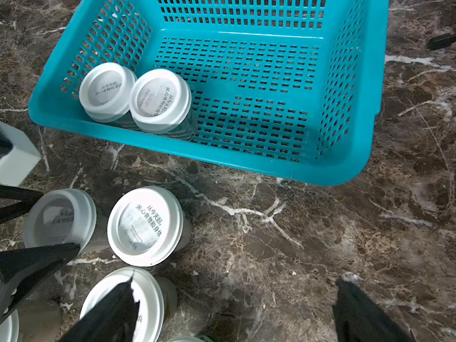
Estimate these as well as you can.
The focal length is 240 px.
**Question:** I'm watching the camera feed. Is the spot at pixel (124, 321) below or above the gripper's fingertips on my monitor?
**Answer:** below

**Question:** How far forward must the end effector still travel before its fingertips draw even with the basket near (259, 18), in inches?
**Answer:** 13.0

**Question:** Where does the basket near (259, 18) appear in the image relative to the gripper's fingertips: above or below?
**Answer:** above

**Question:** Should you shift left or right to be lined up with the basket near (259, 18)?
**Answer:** right

